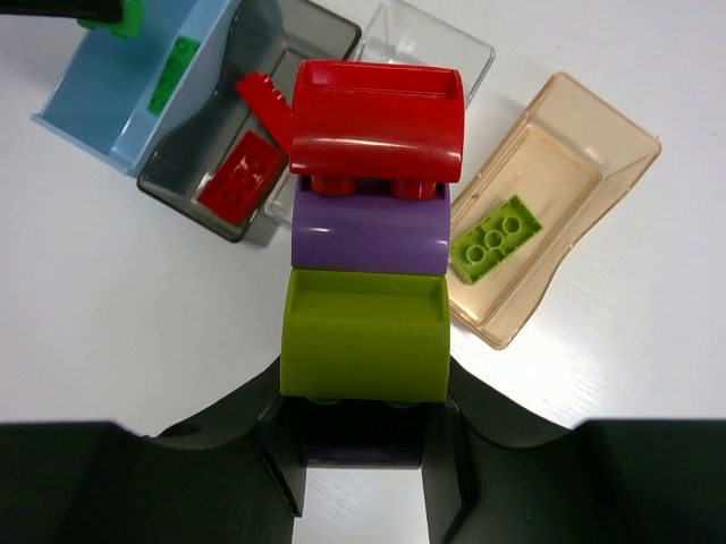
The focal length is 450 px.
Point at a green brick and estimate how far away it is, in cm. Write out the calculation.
Location: (185, 48)
Edges: (153, 112), (190, 38)
Size in pixels = sqrt((190 - 153)**2 + (112 - 38)**2) = 83 px
True size ~ 6.3 cm
Depth = focal length * true size / size in pixels = 450 * 6.3 / 83 = 34.2 cm
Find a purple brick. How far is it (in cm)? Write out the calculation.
Location: (369, 231)
Edges: (292, 222), (450, 230)
Size in pixels = sqrt((450 - 292)**2 + (230 - 222)**2) = 158 px
True size ~ 3.2 cm
Depth = focal length * true size / size in pixels = 450 * 3.2 / 158 = 9.1 cm
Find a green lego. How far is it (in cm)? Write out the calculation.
Location: (511, 226)
Edges: (455, 270), (529, 210)
Size in pixels = sqrt((529 - 455)**2 + (270 - 210)**2) = 95 px
True size ~ 6.7 cm
Depth = focal length * true size / size in pixels = 450 * 6.7 / 95 = 31.7 cm
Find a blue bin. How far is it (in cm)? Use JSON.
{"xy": [96, 110], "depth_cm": 31.7}
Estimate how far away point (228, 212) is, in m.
0.321
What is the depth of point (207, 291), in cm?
34.2
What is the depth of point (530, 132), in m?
0.336
